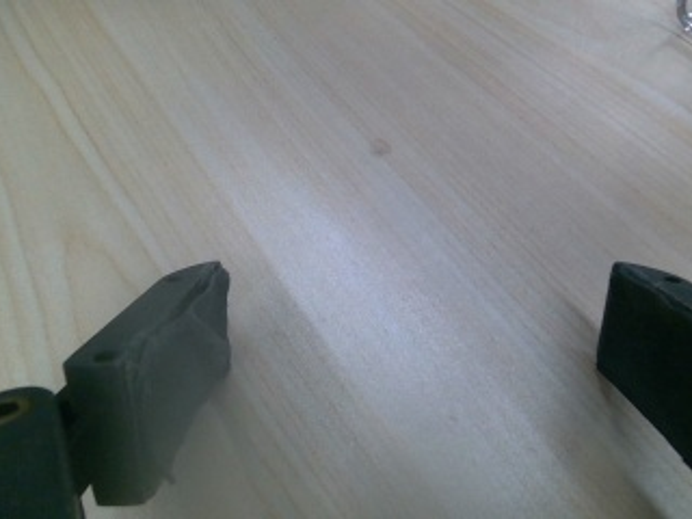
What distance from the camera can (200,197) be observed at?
12.5 cm

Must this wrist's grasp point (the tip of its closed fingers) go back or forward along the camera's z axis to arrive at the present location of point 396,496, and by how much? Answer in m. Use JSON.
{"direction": "back", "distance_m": 0.024}

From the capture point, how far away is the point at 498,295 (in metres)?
0.106

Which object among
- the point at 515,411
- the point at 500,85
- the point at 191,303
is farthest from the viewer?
the point at 500,85

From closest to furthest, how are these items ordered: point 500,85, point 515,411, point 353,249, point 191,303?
1. point 191,303
2. point 515,411
3. point 353,249
4. point 500,85

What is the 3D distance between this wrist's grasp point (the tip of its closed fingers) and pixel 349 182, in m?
0.033

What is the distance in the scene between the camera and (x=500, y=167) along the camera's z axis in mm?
124

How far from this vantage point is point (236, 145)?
0.435 ft

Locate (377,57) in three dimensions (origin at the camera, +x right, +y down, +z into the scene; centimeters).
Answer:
(1.0, -6.4, 14.8)

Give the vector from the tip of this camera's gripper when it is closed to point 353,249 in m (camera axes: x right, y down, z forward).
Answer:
(-0.013, -0.009, 0.003)

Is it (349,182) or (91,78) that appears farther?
(91,78)

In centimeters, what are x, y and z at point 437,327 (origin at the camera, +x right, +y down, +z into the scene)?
(2.0, 1.5, 10.3)

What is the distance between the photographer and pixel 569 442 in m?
0.090

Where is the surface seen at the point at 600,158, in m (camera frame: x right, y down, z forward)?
(0.069, -0.027, 0.123)

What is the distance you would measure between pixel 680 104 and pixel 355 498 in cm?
13.9

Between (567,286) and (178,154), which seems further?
(178,154)

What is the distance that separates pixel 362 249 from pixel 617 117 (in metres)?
0.085

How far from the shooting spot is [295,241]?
0.116 metres

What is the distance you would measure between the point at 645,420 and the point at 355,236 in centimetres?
7.4

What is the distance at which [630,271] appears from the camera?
78 mm

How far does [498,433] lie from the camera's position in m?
0.092

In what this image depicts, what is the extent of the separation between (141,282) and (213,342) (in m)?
0.037

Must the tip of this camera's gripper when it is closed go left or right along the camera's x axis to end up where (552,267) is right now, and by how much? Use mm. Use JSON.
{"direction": "right", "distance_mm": 34}

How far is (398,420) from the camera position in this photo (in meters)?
0.094

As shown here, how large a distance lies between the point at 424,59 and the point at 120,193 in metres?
0.098

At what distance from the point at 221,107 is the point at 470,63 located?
0.253 feet

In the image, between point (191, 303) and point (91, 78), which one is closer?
point (191, 303)
